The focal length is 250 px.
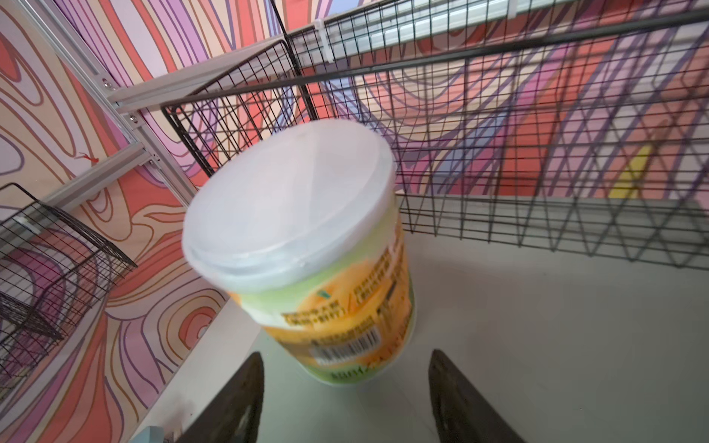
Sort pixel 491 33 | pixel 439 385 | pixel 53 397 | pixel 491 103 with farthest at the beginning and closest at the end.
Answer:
pixel 53 397 → pixel 491 103 → pixel 491 33 → pixel 439 385

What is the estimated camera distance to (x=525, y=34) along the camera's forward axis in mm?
221

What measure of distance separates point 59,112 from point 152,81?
0.597 feet

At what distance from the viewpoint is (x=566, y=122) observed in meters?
0.25

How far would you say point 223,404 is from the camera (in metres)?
0.07

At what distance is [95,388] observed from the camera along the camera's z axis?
470mm

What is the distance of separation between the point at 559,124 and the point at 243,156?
29.4 centimetres

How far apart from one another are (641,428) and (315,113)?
0.31 metres

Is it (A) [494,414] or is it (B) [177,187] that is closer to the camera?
(A) [494,414]

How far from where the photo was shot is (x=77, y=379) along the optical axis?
44.5 cm

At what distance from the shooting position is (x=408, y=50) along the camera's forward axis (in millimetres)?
255

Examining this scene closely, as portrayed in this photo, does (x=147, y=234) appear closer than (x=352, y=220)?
No

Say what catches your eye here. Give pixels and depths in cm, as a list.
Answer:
- orange-and-green can (308, 250): 6.0 cm

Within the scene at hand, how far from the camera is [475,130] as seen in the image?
28.7 cm

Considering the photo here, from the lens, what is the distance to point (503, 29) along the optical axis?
0.728 ft

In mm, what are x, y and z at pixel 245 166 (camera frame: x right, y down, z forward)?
(-43, -20, 97)

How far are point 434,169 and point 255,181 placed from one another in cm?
28.9

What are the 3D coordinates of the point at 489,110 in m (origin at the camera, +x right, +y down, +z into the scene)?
(0.139, -0.108, 0.269)
